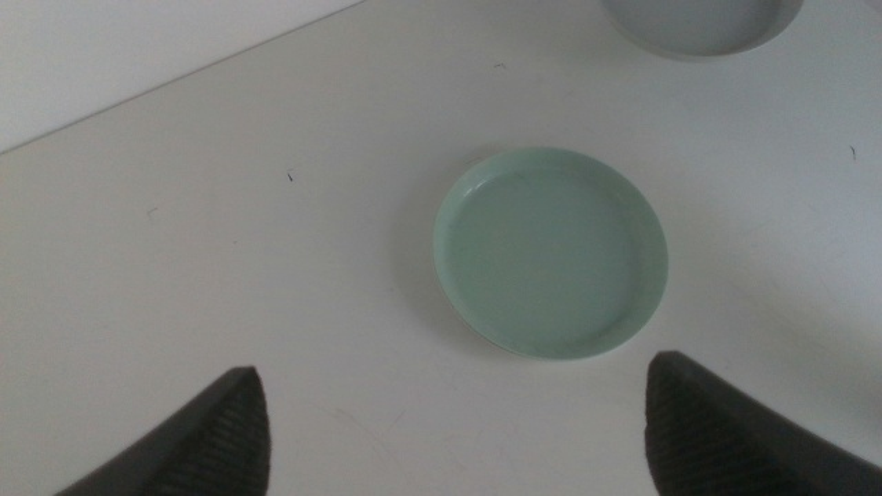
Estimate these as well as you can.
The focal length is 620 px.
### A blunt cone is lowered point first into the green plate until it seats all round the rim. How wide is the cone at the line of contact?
About 18 cm

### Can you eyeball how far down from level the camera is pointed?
About 62°

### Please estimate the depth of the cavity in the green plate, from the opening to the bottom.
About 2 cm

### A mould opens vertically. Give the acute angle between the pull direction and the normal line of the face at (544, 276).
About 10°

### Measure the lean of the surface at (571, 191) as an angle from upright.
About 73°

